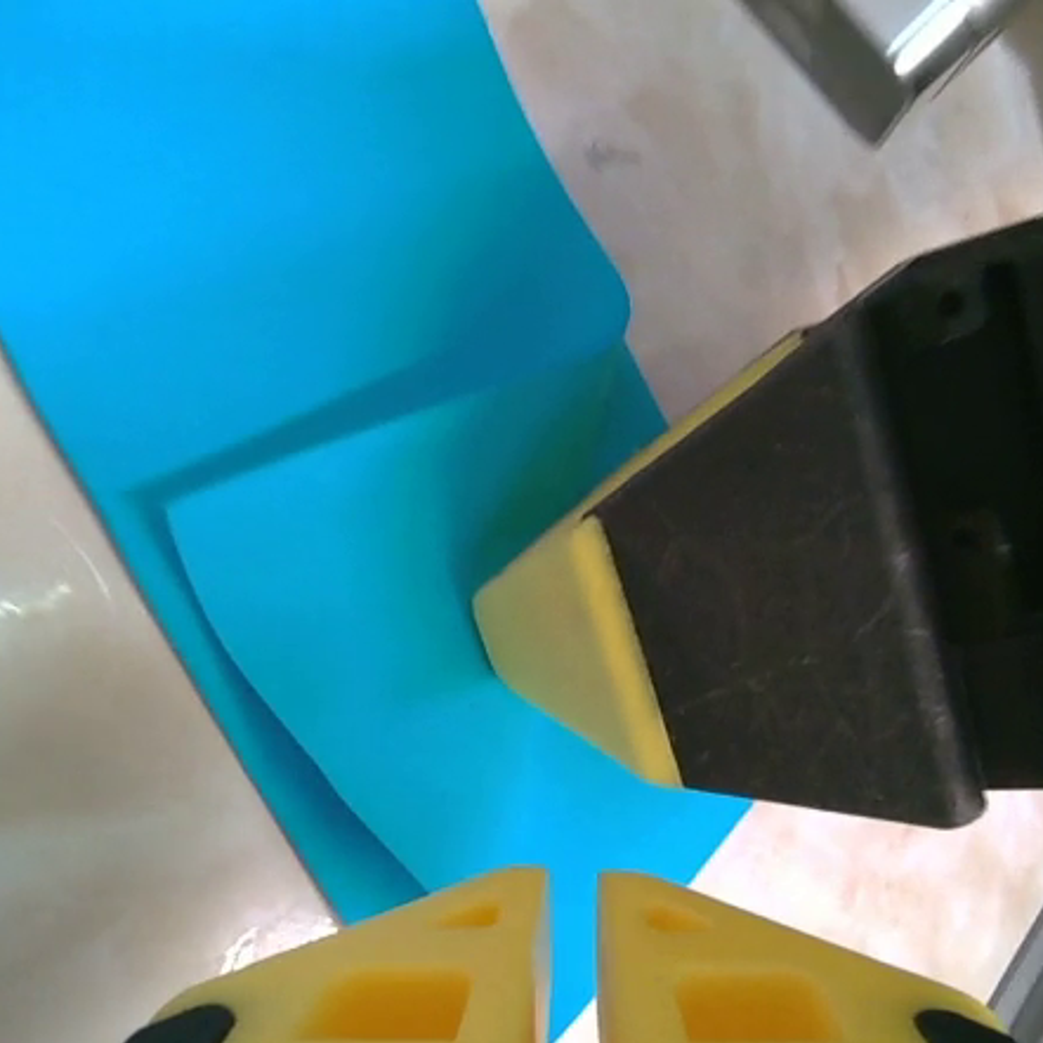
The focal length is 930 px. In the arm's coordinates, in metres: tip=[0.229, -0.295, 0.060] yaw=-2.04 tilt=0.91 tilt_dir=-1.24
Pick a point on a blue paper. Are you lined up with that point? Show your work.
Blue paper: pixel (270, 246)
Going straight down, the gripper lands at: (349, 858)
Offset right in the image ≈ -0.017 m
Offset up in the image ≈ 0.084 m
Image right, in the arm's axes = (cos(yaw), sin(yaw)) = (cos(-2.04), sin(-2.04)) = (-0.452, -0.892)
Image up, in the arm's axes = (-sin(yaw), cos(yaw)) = (0.892, -0.452)
Move = offset right × image right + offset up × image up = -0.017 × (-0.452, -0.892) + 0.084 × (0.892, -0.452) = (0.083, -0.023) m
Goal = tip + move = (0.229, -0.295) + (0.083, -0.023) = (0.312, -0.318) m
Length of the move = √(0.083² + (-0.023)²) = 0.086 m
Lined up (within 0.02 m)? 0.086 ≥ 0.02, so no
